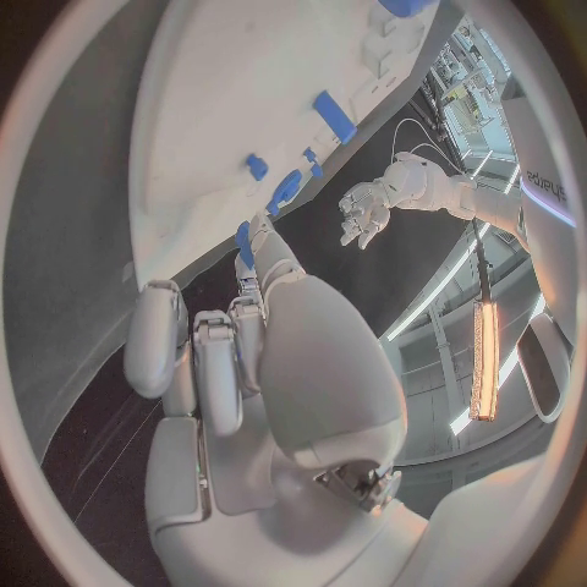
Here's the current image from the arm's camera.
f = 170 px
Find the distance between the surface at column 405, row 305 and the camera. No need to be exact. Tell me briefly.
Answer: The surface at column 405, row 305 appears at a camera distance of 118 cm.
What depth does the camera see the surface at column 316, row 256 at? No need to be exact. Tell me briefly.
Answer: The surface at column 316, row 256 is at a depth of 114 cm.
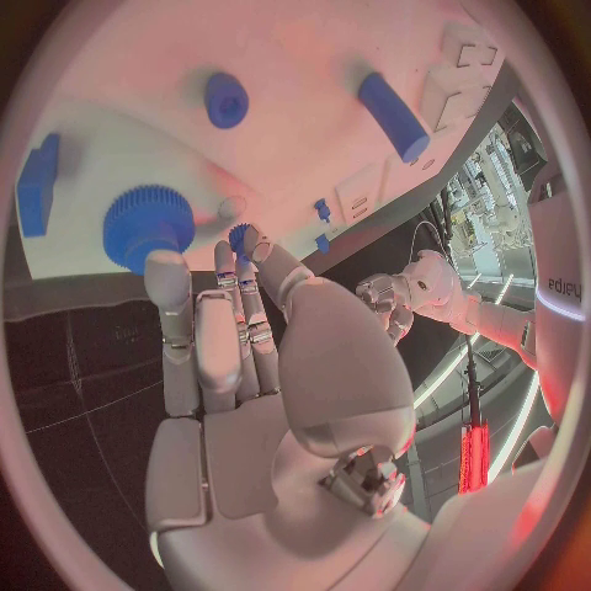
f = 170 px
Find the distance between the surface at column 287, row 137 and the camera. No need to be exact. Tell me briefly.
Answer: The surface at column 287, row 137 appears at a camera distance of 7 cm.
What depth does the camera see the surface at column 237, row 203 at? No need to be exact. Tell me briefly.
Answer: The surface at column 237, row 203 is at a depth of 12 cm.
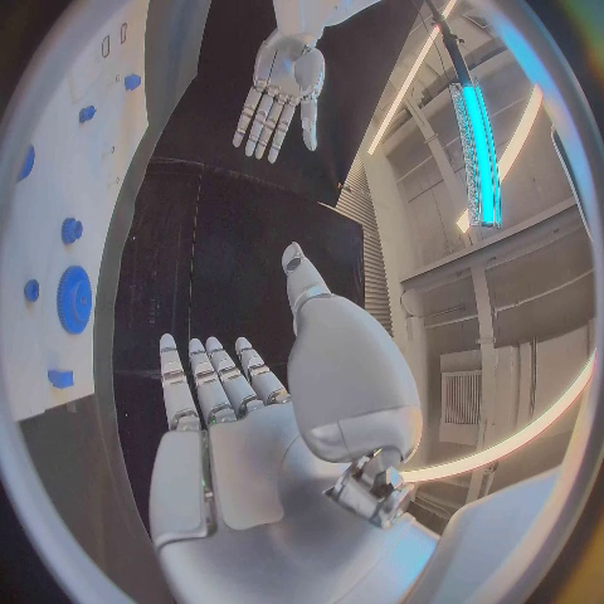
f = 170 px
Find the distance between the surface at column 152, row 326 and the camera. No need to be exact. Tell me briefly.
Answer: The surface at column 152, row 326 appears at a camera distance of 54 cm.
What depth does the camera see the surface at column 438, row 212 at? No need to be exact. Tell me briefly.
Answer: The surface at column 438, row 212 is at a depth of 178 cm.
